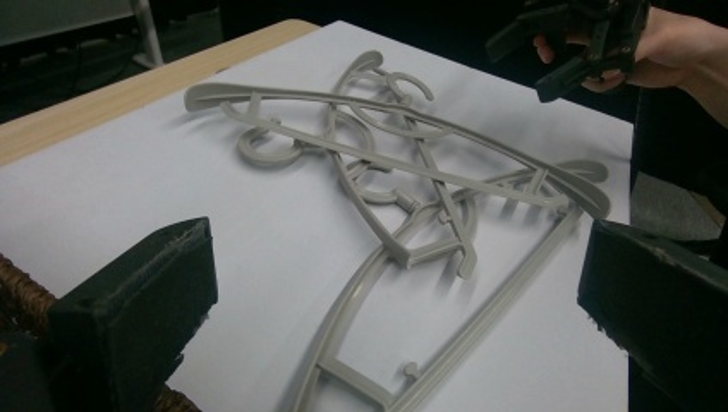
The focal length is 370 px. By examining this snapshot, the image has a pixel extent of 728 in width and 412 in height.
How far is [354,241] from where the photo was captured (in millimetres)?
313

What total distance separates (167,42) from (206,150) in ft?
6.724

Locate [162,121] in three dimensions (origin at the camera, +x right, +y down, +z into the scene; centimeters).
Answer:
(-21.5, -9.1, 39.4)

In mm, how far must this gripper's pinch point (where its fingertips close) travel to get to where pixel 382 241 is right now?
198

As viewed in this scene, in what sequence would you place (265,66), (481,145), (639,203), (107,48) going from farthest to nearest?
(107,48), (639,203), (265,66), (481,145)

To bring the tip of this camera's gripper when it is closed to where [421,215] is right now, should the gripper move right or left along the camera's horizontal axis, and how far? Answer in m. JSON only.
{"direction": "right", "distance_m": 0.043}

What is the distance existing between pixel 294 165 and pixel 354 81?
202 millimetres

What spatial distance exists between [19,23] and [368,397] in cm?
190.6

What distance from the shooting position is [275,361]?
234mm

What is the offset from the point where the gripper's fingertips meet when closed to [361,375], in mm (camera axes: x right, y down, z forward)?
(-11, 98, 118)

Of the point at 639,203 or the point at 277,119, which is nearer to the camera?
the point at 277,119

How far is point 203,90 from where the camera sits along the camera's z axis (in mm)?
419

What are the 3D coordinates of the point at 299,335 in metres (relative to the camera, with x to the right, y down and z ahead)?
(-0.043, 0.086, 0.249)

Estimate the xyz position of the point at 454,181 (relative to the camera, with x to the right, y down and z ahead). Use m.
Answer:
(0.089, -0.025, 0.371)

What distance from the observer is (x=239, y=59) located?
55.4 cm

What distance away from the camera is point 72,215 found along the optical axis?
0.966ft

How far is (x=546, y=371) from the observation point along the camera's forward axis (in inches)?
10.06

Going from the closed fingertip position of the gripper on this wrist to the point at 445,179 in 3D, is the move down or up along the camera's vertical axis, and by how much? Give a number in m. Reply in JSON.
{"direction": "up", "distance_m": 0.034}

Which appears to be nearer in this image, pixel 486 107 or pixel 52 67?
pixel 486 107

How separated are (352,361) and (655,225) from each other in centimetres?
166.6

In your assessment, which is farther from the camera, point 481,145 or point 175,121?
point 481,145

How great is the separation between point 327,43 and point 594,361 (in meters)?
0.534

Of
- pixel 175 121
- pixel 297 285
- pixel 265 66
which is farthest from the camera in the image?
pixel 265 66

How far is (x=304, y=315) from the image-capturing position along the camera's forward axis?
260 mm

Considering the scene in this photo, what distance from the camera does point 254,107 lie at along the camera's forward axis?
413mm

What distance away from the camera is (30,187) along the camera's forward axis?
309 millimetres

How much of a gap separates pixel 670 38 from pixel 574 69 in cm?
11.7
